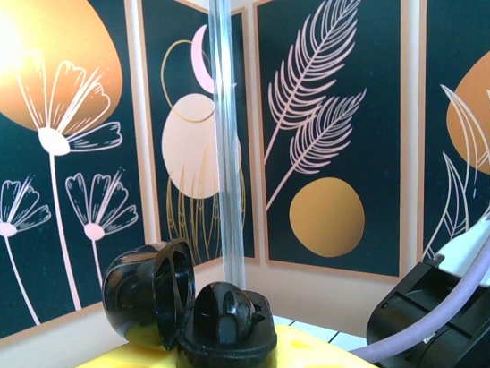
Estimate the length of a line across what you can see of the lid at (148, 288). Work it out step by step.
Physical size ≈ 2.3 cm
Edge pixels: (148, 244), (148, 346)
Size in the image = 346 - 244 = 102 px
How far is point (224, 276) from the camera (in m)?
0.961
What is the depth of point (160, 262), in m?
0.077
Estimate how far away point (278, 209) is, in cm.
87.0
